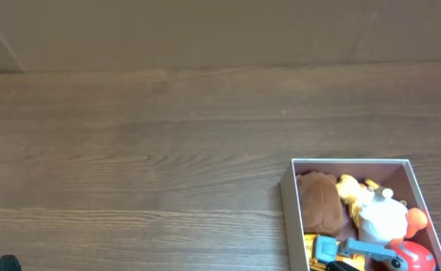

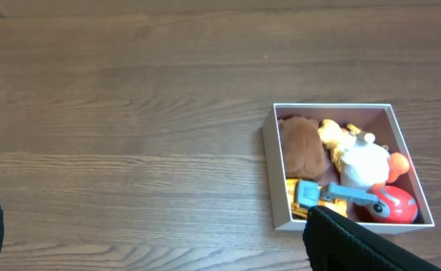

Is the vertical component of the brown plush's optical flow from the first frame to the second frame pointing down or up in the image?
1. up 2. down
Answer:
1.
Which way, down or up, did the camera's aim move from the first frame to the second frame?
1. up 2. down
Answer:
2.
